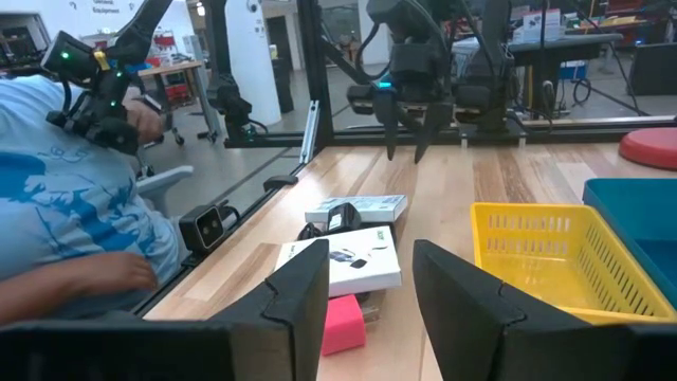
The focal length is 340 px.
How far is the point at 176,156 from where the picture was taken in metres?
3.75

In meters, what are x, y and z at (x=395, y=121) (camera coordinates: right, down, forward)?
(0.075, -0.099, 0.466)

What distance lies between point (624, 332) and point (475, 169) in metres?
0.59

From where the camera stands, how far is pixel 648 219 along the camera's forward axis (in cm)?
35.9

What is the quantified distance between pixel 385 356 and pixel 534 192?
1.167 ft

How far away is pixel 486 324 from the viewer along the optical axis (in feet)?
0.21

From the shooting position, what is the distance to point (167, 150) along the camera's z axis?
12.994ft

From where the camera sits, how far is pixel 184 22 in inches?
166.95

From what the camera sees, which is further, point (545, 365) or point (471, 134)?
point (471, 134)

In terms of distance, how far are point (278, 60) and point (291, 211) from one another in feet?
11.99

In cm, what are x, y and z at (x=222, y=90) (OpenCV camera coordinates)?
(-27.5, -24.4, 80.9)

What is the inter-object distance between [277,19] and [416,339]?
4102 millimetres

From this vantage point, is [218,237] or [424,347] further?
[218,237]

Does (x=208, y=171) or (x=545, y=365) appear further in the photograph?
(x=208, y=171)

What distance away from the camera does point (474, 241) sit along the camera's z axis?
0.31m

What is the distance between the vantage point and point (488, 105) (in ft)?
1.40

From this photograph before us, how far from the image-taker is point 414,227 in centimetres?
44.6

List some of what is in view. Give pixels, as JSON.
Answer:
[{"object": "yellow mesh bin", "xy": [550, 259]}, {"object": "blue shirt", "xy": [63, 233]}]
